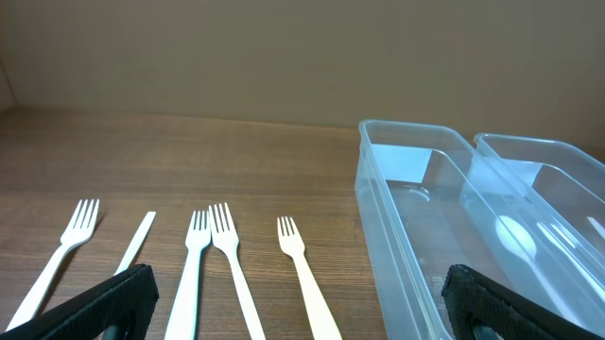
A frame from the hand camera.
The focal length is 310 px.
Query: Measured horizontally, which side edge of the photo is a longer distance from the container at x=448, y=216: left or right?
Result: left
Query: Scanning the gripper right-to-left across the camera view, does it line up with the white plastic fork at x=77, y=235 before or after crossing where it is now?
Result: after
